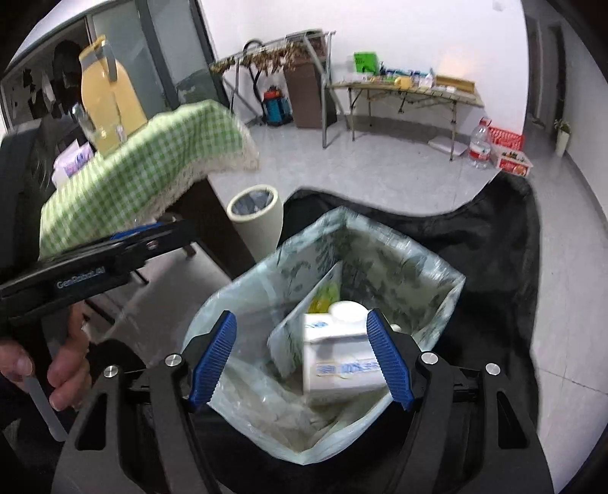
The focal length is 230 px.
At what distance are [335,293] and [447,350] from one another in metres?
0.20

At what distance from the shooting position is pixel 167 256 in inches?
47.68

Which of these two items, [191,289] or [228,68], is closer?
[191,289]

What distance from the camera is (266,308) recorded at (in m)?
0.29

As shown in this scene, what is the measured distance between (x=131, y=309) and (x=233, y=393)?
3.881 ft

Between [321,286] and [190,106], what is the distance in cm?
36.5

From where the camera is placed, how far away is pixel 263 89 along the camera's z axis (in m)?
2.28

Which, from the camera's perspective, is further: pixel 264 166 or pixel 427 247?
pixel 264 166

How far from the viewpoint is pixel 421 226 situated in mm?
367

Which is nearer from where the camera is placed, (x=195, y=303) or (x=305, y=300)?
(x=305, y=300)

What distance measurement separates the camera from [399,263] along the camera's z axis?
0.27 meters

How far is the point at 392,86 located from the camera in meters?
1.25

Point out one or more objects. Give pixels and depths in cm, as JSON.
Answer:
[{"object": "green checked cloth", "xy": [144, 159], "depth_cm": 24.0}]

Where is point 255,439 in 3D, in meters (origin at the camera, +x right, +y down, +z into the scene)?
(-0.043, 0.166, 0.155)

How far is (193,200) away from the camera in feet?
1.23

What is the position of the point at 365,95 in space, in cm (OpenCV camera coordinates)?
(53.6, -135.5, 166.0)

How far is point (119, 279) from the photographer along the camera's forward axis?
0.09 metres

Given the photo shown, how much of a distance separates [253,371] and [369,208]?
13.40 inches
